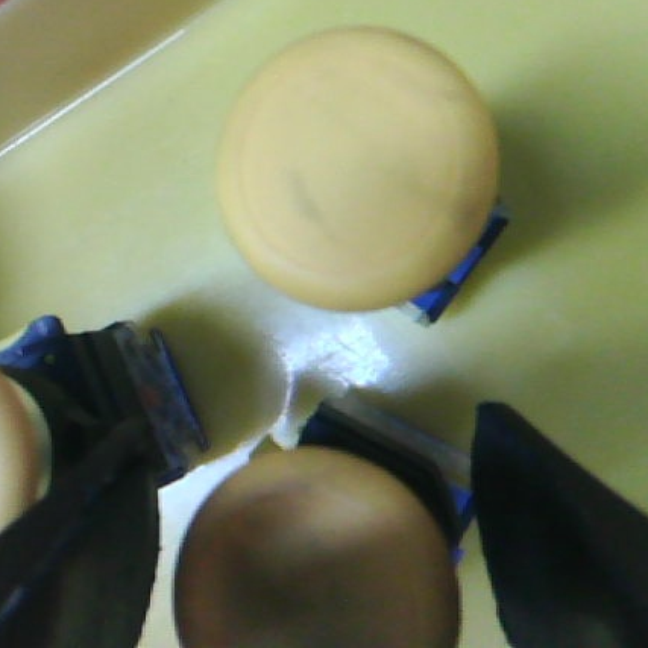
Prompt: What move in the plane at right angles to the fingers makes the tool tip face the yellow button @ (357, 166) head-on?
A: right by 0.004 m and up by 0.049 m
B: right by 0.004 m and down by 0.049 m
Response: A

Prompt: Say the depth of the yellow button @ (357, 166).
A: 0.027 m
B: 0.063 m
C: 0.098 m
D: 0.041 m
Response: C

